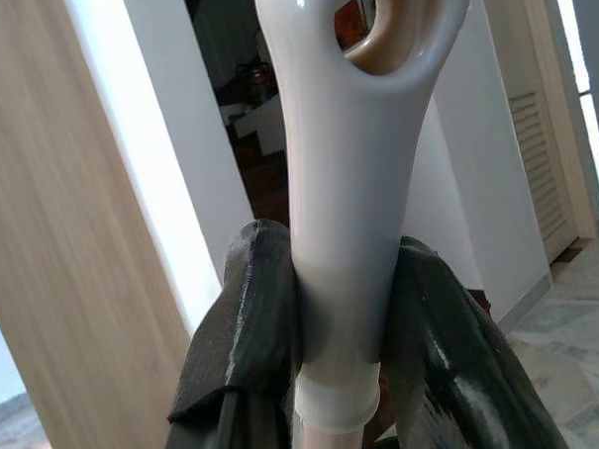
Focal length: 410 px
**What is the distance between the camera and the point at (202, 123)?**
Approx. 0.937 m

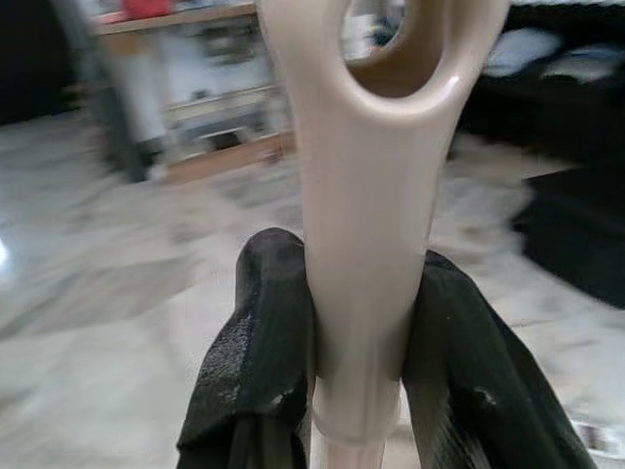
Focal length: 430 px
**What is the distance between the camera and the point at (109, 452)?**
Approx. 0.883 m

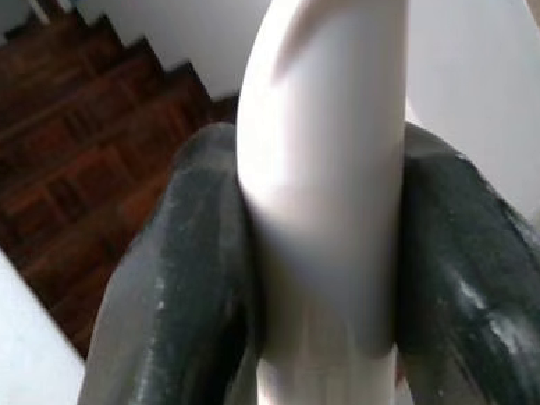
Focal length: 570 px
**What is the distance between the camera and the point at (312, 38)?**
Approx. 0.059 m

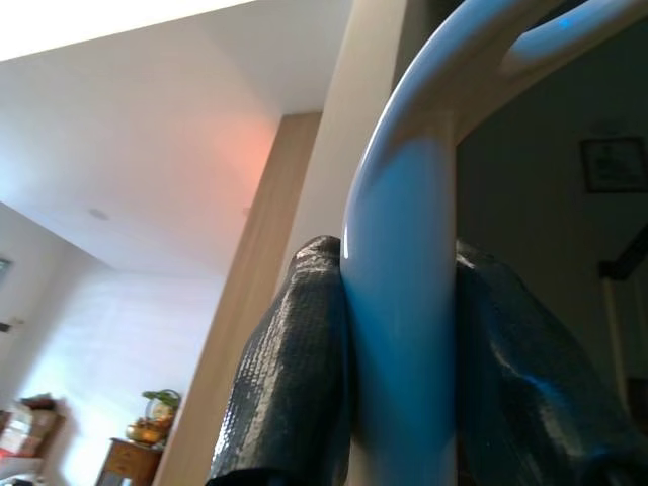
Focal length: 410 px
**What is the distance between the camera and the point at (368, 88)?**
Approx. 0.845 m

